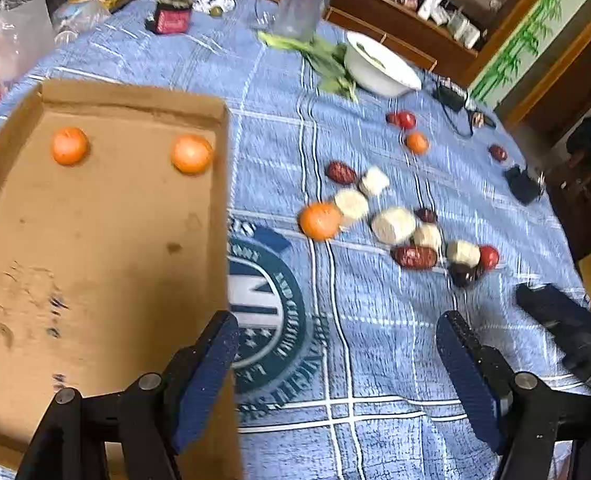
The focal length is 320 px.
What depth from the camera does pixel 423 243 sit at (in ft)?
0.993

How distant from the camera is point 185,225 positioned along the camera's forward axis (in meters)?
0.237

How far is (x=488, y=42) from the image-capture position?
0.784m

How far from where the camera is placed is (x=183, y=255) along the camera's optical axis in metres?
0.224

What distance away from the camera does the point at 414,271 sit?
0.960 feet

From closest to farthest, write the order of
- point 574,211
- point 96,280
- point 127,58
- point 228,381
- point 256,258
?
point 228,381 → point 96,280 → point 256,258 → point 127,58 → point 574,211

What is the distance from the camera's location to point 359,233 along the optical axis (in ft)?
0.979

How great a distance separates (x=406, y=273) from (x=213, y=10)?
0.523 metres

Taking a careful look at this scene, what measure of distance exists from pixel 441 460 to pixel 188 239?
261mm

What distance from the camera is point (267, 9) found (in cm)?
53.0

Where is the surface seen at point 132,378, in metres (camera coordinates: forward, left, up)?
(0.166, 0.101, -0.083)

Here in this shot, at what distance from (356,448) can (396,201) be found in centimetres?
25.1

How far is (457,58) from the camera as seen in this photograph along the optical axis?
0.859 meters

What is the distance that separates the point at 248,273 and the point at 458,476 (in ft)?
0.784

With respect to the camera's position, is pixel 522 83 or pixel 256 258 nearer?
pixel 256 258

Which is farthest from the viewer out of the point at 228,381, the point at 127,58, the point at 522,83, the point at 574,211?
the point at 574,211

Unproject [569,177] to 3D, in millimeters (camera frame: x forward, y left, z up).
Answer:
(2393, -2796, 629)

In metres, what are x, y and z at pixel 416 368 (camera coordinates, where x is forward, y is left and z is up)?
(0.239, -0.097, -0.108)

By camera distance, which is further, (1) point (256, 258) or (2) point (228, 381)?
(1) point (256, 258)

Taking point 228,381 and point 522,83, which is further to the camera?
point 522,83

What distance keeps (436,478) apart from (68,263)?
309 mm

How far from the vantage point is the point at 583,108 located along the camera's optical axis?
289.6 centimetres

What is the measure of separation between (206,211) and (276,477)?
19.8 centimetres
